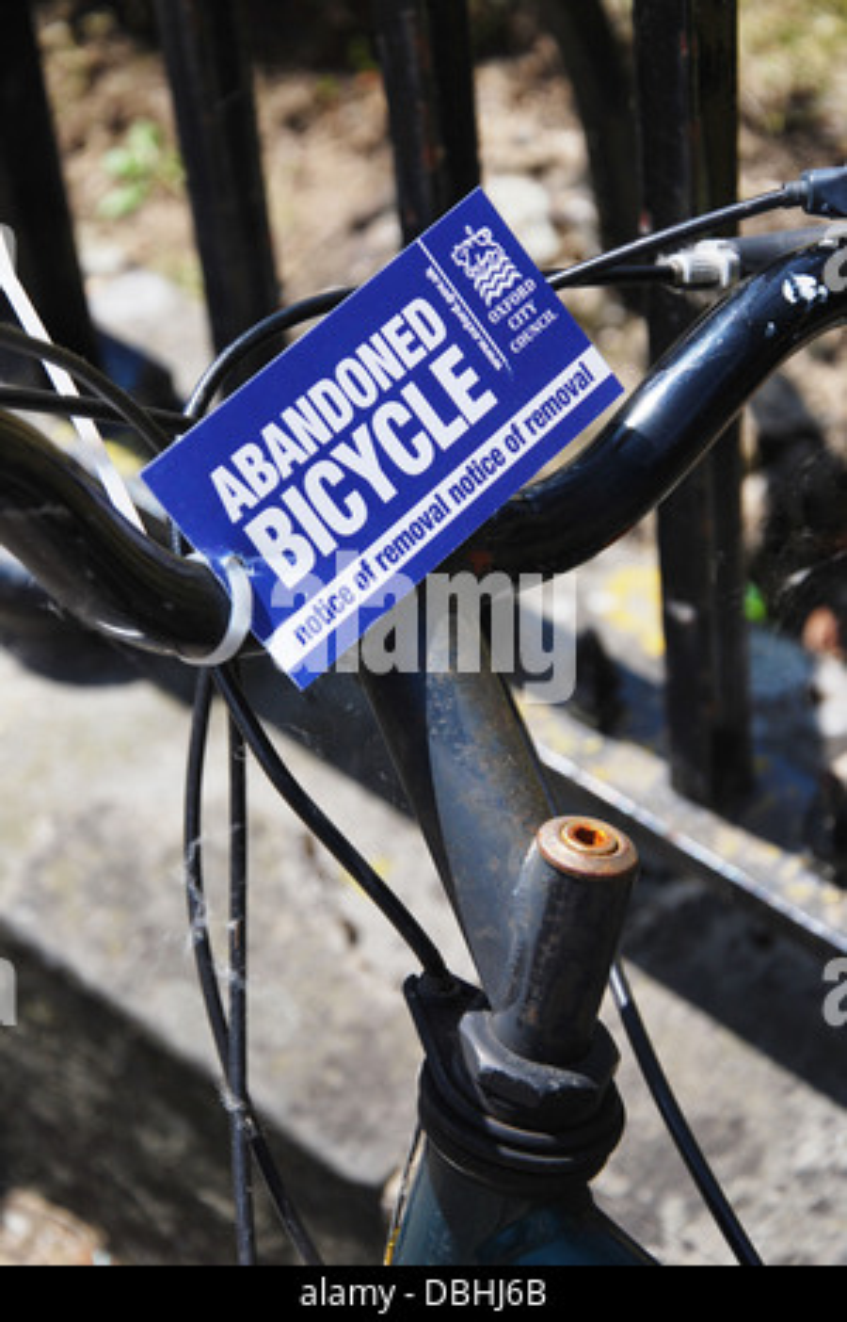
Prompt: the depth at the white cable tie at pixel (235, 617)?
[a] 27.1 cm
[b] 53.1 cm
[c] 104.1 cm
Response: b

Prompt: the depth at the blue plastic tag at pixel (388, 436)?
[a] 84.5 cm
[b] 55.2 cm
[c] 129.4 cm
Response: b

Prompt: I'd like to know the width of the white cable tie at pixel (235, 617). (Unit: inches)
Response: 0.2 in

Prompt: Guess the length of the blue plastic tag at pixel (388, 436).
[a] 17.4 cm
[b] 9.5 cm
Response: b

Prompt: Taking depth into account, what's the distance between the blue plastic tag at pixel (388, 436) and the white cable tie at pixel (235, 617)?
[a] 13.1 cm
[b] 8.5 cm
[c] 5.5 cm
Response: c

